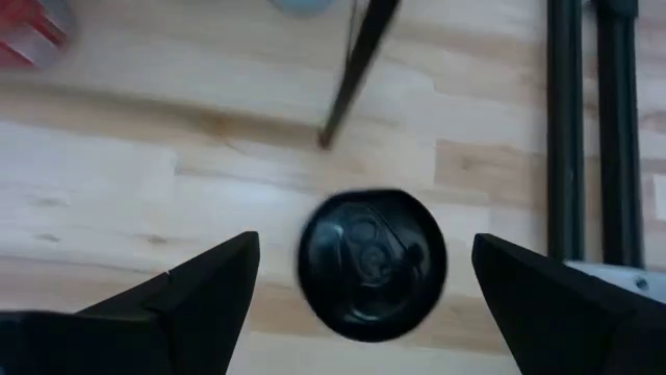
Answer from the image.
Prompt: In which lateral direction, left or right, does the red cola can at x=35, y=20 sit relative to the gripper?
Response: Going by the photo, left.

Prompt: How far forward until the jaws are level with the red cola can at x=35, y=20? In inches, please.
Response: 4.9 in along the approach axis.

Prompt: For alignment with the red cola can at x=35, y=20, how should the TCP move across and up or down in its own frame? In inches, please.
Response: You'd move 7.4 in to the left and 3.1 in up.

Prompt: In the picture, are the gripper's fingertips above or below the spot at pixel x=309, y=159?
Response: In the picture, the gripper's fingertips are below the spot at pixel x=309, y=159.

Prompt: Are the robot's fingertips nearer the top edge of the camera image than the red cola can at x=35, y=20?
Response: No.

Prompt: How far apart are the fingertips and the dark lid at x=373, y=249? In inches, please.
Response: About 0.3 in.

